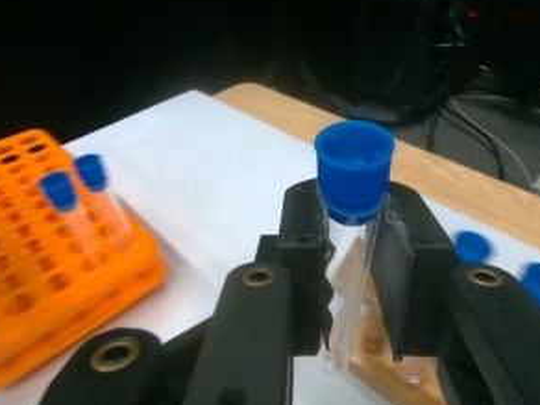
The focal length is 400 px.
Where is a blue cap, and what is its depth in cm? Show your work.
Pixel: (354, 143)
Endpoints: (354, 121), (354, 224)
Span in the image = 224 - 121 = 103 px
True span ≈ 2.0 cm
Distance = focal length × true span / span in the image = 400 × 2.0 / 103 = 7.8 cm
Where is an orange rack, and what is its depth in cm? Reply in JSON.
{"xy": [19, 294], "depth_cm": 24.4}
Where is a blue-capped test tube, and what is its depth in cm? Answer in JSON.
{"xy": [106, 208], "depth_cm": 25.4}
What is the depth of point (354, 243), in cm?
8.3
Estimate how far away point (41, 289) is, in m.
0.247
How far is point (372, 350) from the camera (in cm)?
24.1
